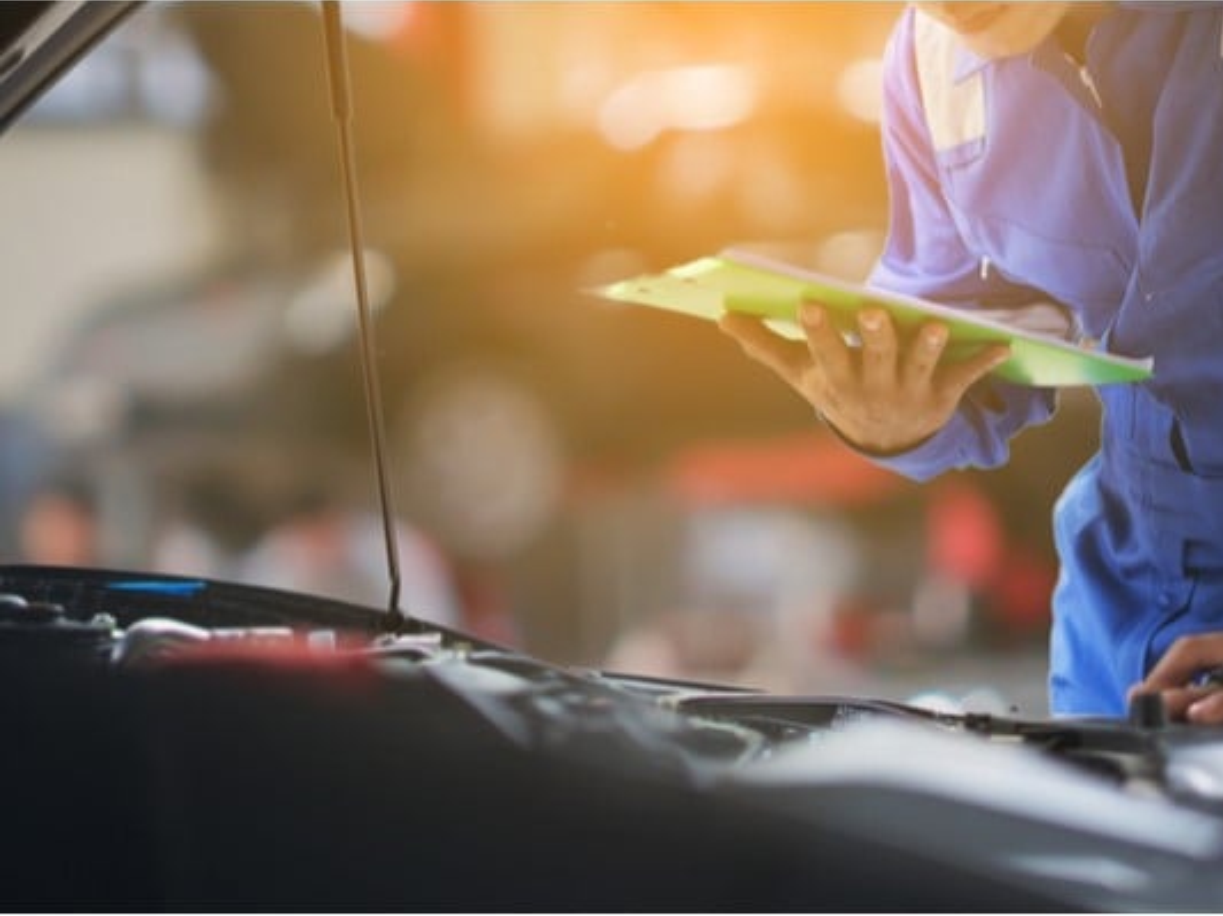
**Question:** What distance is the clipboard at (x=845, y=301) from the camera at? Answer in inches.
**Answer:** 75.5 in

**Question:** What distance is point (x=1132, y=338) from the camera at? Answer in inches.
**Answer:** 90.7 in

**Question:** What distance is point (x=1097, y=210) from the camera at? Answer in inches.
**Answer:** 92.8 in

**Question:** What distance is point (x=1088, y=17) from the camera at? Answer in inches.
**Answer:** 90.1 in

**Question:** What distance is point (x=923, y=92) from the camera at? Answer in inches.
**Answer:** 98.9 in

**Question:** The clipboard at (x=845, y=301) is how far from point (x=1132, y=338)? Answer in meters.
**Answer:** 0.438 m

